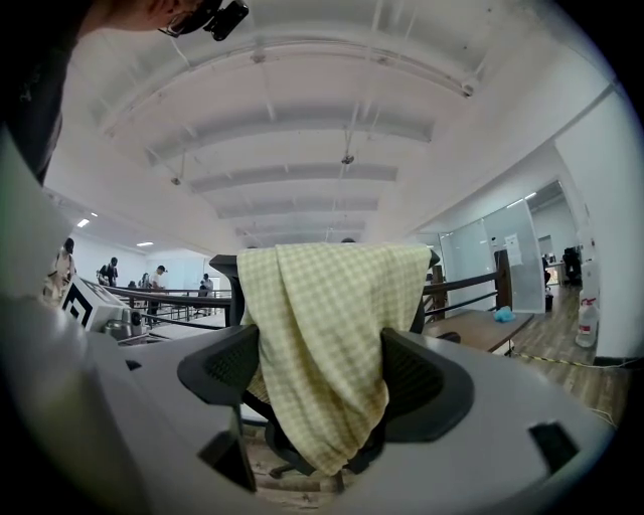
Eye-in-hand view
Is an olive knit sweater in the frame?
No.
Give the pixel coordinates of any garment.
(328, 343)
